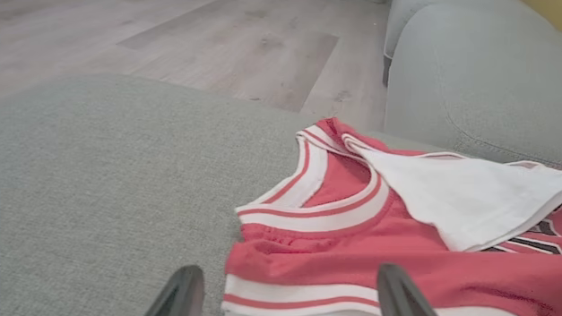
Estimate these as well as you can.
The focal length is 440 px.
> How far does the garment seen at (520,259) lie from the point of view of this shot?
Looks like 0.216 metres.
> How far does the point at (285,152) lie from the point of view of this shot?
Looks like 0.347 metres.
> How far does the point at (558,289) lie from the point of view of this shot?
Looks like 0.204 metres.
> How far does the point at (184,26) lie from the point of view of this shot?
Looks like 2.010 metres.
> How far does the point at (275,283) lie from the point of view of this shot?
Looks like 0.211 metres.
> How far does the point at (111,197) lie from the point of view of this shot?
Looks like 0.264 metres.
